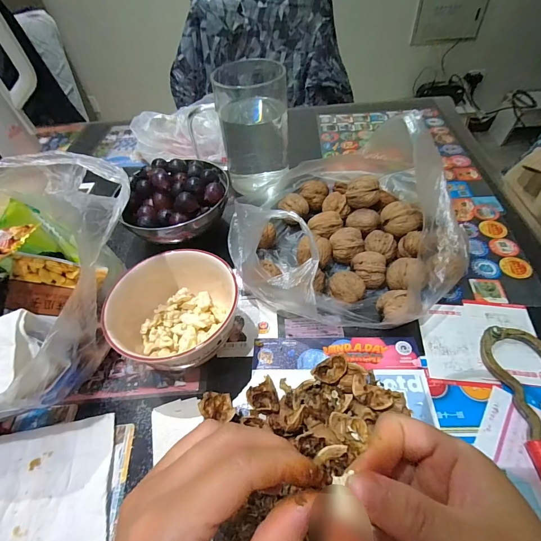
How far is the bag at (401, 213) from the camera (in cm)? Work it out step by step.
Endpoints: (245, 287), (447, 185)
Physical span: about 24.2 cm
Span in pixels = sqrt((447 - 245)^2 + (287 - 185)^2) = 226 px
Focal length: about 320 px
Depth = focal length * physical span / span in pixels = 320 * 24.2 / 226 = 34.3 cm
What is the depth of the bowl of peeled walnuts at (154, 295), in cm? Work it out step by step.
Endpoints: (101, 310), (235, 310)
Physical span: about 12.7 cm
Span in pixels = 235 - 101 = 134 px
Depth = focal length * physical span / span in pixels = 320 * 12.7 / 134 = 30.3 cm
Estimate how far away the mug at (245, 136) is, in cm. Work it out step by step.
Endpoints: (250, 58), (258, 197)
Physical span: about 18.6 cm
Span in pixels = sqrt((258 - 250)^2 + (197 - 58)^2) = 139 px
Depth = focal length * physical span / span in pixels = 320 * 18.6 / 139 = 42.8 cm
